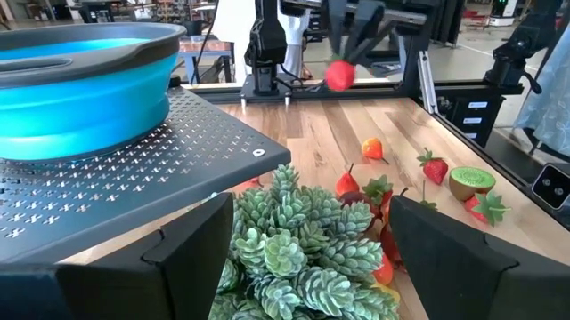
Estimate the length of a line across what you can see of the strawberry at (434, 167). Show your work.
Physical span ≈ 4.4 cm
Edges: (421, 155), (444, 176)
Span in the image = √((444 - 421)² + (176 - 155)²) = 31 px
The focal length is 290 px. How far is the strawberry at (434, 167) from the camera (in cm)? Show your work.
Depth = focal length × physical span / span in the image = 290 × 4.4 / 31 = 41.2 cm
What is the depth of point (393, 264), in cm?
29.3
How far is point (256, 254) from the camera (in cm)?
15.1
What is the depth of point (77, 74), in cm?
16.7
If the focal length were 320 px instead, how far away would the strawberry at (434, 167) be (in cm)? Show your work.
Depth = focal length × physical span / span in the image = 320 × 4.4 / 31 = 45.4 cm
